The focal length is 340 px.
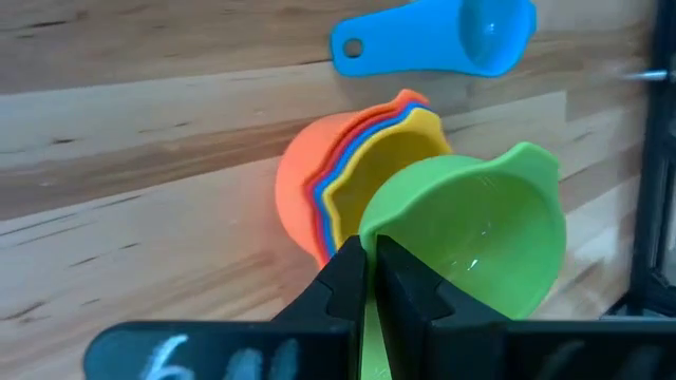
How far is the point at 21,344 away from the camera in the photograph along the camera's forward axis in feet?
0.449

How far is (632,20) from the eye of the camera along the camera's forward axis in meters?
0.370

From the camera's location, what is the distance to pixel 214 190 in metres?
0.166

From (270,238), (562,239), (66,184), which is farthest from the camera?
(270,238)

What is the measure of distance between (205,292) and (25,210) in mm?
81

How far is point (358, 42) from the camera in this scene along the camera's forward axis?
18.7 cm

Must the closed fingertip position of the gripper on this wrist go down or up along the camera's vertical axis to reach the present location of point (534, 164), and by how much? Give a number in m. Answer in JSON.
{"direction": "up", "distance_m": 0.028}

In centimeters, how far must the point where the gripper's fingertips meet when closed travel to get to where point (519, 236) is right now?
5.3

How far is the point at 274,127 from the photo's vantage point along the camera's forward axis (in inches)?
6.97

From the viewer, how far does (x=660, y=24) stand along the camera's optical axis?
1.342 feet

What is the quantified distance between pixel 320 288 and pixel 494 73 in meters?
0.203

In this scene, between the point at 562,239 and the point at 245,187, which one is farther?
the point at 245,187

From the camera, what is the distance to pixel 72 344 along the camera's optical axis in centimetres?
14.6

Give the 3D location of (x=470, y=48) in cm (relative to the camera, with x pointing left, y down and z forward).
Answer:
(-8.6, -9.6, 22.4)

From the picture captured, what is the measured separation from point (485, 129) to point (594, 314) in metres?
0.369

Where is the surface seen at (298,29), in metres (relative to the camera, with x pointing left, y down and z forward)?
(0.021, -0.084, 0.175)

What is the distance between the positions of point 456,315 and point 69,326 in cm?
16.4

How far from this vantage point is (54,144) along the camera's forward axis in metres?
0.131

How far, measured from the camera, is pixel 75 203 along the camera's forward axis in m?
0.138

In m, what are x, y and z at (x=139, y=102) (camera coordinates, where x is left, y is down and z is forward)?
(0.085, -0.038, 0.144)

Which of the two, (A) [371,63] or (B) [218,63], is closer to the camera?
(B) [218,63]

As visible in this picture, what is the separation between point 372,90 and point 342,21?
0.042 metres

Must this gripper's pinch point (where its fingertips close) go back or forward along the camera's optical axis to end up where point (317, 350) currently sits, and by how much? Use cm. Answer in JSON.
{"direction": "back", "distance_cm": 7.4}

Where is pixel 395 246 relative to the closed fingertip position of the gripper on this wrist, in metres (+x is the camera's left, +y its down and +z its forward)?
(-0.005, -0.004, -0.014)

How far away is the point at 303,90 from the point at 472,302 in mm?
147

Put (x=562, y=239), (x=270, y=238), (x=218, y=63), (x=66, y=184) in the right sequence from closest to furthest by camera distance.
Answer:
(x=562, y=239)
(x=66, y=184)
(x=218, y=63)
(x=270, y=238)

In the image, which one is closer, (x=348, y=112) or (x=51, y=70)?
(x=51, y=70)
